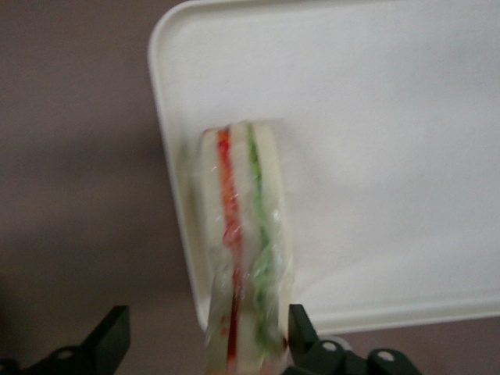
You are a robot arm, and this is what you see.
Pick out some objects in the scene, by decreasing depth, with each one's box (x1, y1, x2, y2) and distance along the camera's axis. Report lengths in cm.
1. white tray: [149, 0, 500, 332]; 22.0 cm
2. wrapped sandwich: [198, 122, 293, 374]; 15.3 cm

